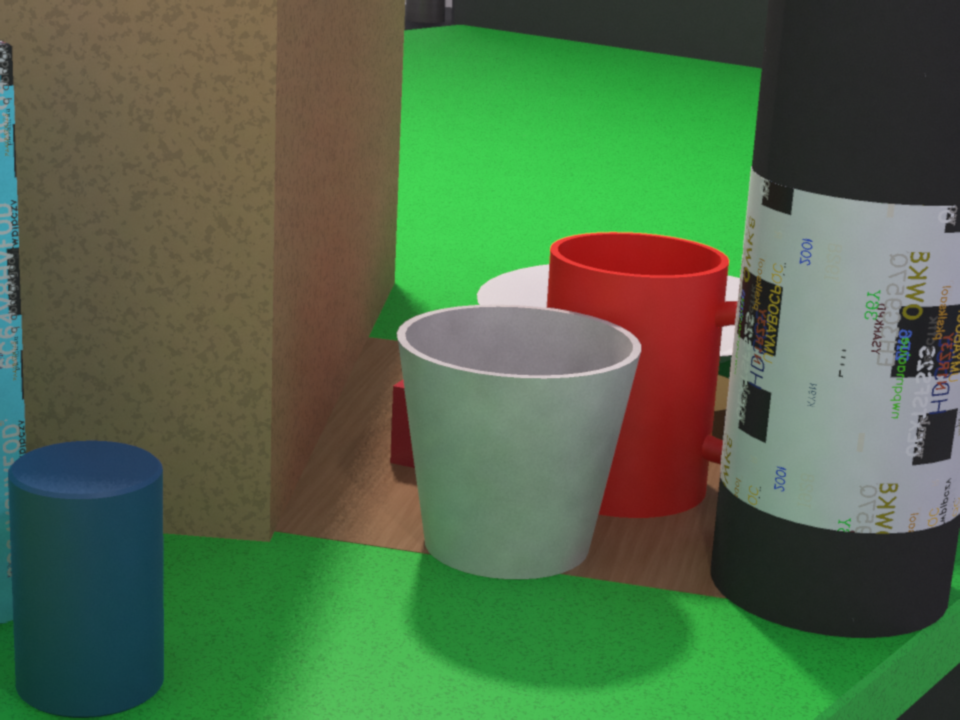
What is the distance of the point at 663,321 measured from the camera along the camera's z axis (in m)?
0.660

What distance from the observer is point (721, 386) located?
2.593ft

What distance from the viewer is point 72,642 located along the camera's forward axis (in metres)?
0.507

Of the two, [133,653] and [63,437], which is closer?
[133,653]

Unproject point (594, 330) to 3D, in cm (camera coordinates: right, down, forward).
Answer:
(4.5, -1.1, 65.8)

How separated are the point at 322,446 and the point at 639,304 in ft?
0.550

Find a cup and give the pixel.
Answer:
(513, 433)

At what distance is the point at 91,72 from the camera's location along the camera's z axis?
1.954ft

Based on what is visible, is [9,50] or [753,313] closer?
[9,50]

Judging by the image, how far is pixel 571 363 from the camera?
0.665 m

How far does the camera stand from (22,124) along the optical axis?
60.3cm

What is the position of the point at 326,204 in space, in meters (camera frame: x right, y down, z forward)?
(-0.066, -0.067, 0.725)

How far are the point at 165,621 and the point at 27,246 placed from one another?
148 mm

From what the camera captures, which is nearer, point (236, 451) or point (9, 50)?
point (9, 50)

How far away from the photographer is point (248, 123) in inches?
23.50

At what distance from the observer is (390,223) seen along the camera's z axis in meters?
0.963

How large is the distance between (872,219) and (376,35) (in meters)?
0.365

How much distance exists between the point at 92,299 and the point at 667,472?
0.774ft
